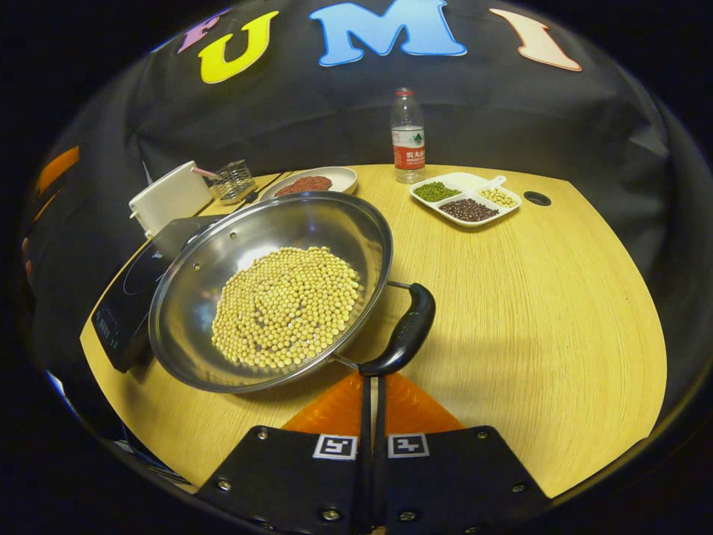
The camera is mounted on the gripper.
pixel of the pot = (192, 327)
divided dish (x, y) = (463, 199)
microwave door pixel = not found
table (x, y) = (549, 312)
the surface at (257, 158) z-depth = 63 cm
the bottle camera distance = 36 cm
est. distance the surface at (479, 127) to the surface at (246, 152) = 66 cm
